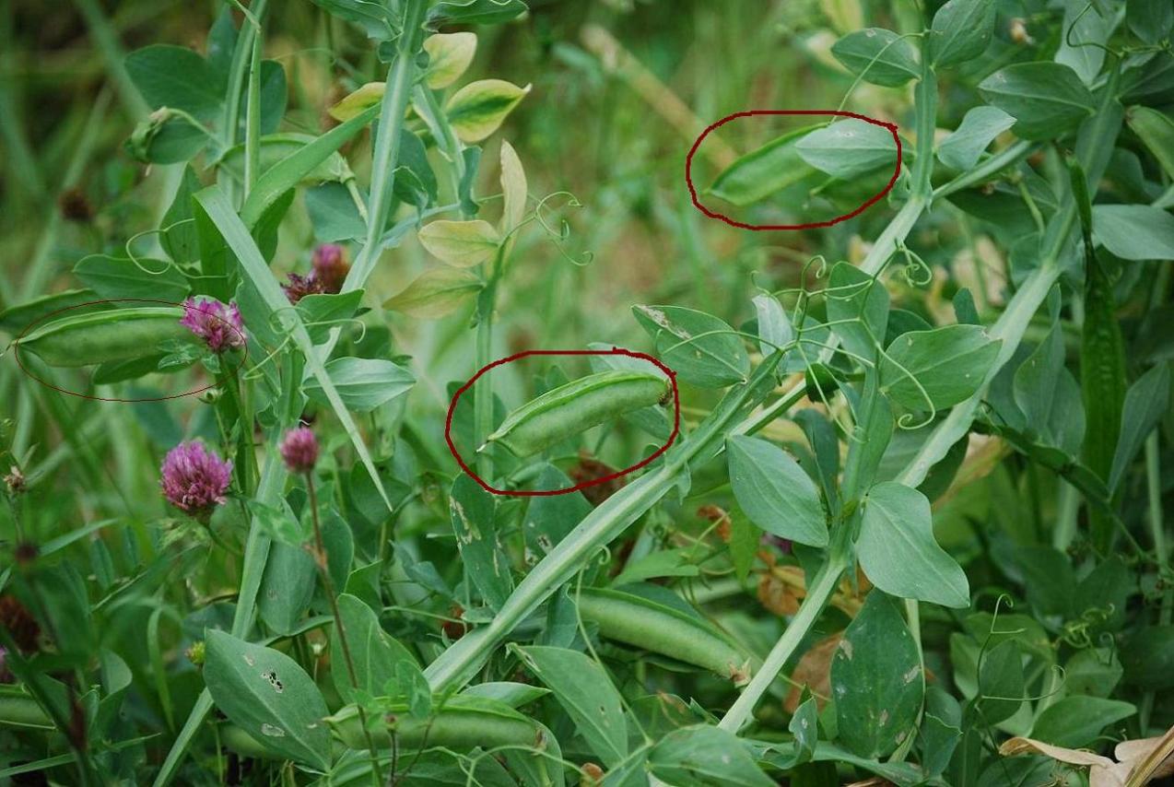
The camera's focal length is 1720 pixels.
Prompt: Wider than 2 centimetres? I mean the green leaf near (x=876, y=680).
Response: yes

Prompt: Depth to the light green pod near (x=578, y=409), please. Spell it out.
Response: fifty-nine centimetres

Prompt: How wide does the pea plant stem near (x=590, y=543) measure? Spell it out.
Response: one centimetre

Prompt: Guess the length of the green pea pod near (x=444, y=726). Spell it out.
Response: seven centimetres

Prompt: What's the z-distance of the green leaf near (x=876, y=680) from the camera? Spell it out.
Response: sixty centimetres

